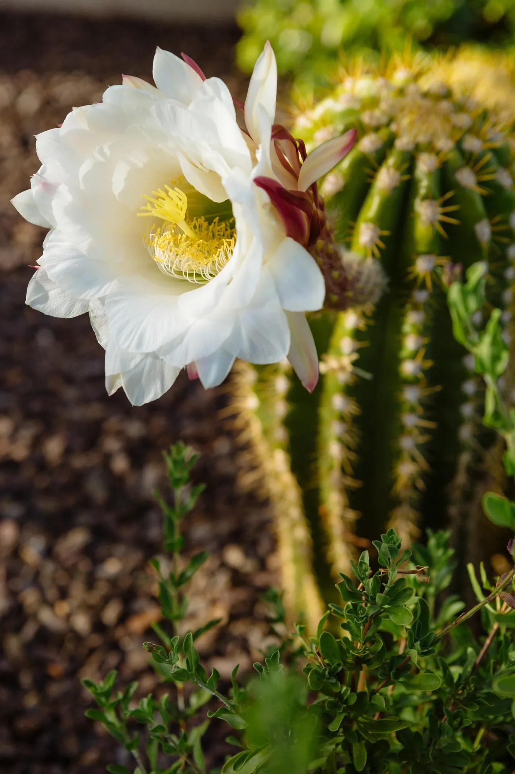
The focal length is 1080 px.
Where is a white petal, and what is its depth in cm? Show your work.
Location: (261, 90)
Endpoints: (254, 141), (269, 43)
Span in pixels = √((269 − 254)² + (141 − 43)²) = 99 px
Actual span ≈ 4.1 cm
Depth = focal length × actual span / span in pixels = 1080 × 4.1 / 99 = 44.7 cm
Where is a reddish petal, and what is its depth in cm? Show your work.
Location: (285, 209)
Endpoints: (264, 176), (305, 241)
Span in pixels = √((305 − 264)² + (241 − 176)²) = 77 px
Actual span ≈ 3.2 cm
Depth = focal length × actual span / span in pixels = 1080 × 3.2 / 77 = 44.9 cm
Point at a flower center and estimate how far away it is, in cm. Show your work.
Location: (188, 233)
Endpoints: (152, 191), (219, 270)
Span in pixels = √((219 − 152)² + (270 − 191)²) = 104 px
Actual span ≈ 4.8 cm
Depth = focal length × actual span / span in pixels = 1080 × 4.8 / 104 = 49.8 cm
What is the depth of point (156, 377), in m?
0.46
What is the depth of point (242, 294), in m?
0.43
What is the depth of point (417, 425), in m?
0.69
